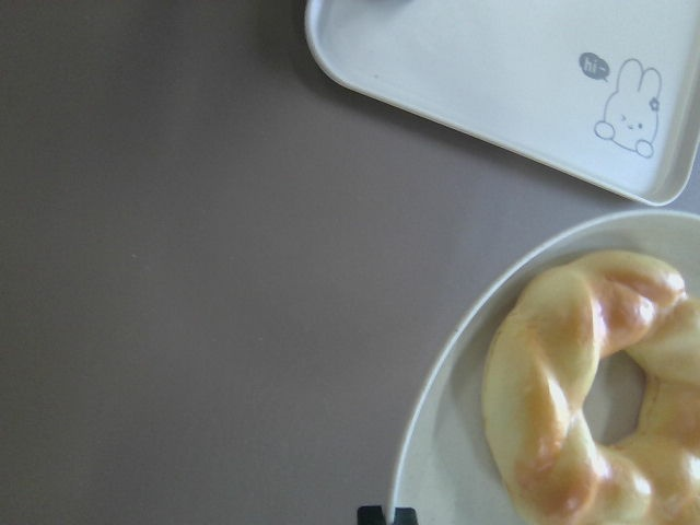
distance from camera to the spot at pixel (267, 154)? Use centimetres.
roughly 27.7 cm
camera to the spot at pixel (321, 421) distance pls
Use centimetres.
roughly 30.6 cm
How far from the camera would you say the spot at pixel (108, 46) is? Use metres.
roughly 0.243 m
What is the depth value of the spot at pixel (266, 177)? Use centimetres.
roughly 27.8 cm
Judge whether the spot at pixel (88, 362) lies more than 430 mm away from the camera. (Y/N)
N
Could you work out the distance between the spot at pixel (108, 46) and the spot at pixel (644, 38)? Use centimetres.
roughly 35.6 cm
